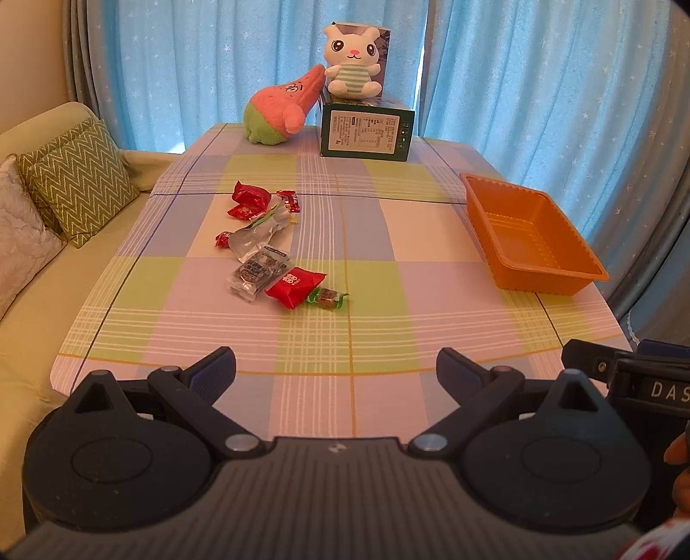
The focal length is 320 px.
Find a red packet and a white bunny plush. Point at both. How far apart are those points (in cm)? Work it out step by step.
Red packet: at (291, 290), depth ≈ 35.7 cm
White bunny plush: at (350, 55), depth ≈ 57.9 cm
Gap in the image plane ≈ 49.2 cm
Depth gap = 57.9 - 35.7 = 22.2 cm
Total distance = sqrt(gap in the image plane^2 + depth gap^2) = sqrt(49.2^2 + 22.2^2) = 54.0 cm
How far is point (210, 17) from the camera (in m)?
0.789
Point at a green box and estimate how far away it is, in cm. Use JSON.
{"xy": [370, 129], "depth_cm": 66.3}
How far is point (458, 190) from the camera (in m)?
0.642
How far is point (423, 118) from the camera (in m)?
0.887
